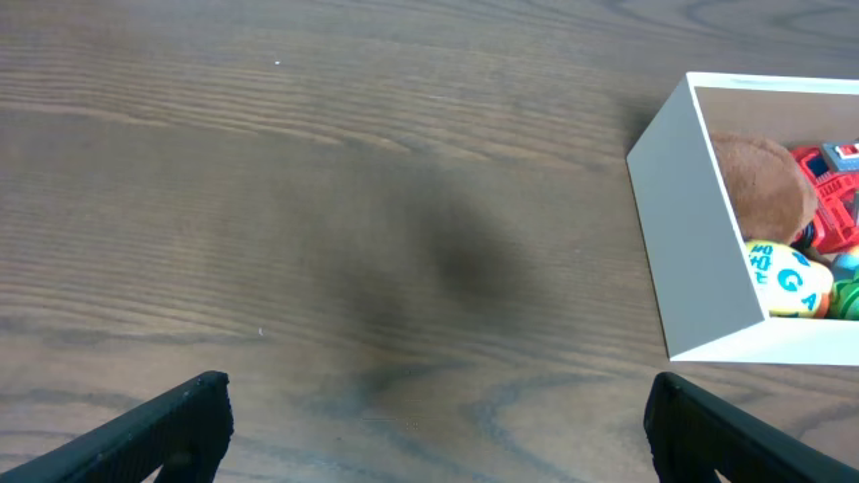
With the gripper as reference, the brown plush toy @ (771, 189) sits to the right.
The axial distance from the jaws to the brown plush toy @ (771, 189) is 8 inches.
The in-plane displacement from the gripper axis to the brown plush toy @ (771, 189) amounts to 9 inches to the right and 1 inch down.
